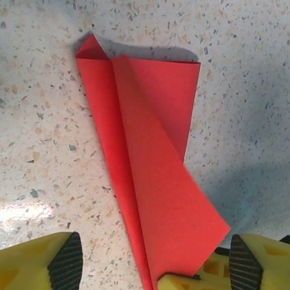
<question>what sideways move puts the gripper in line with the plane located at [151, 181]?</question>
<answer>left 0.2 centimetres</answer>
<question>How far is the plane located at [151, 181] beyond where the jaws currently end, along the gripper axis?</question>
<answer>6.5 centimetres</answer>
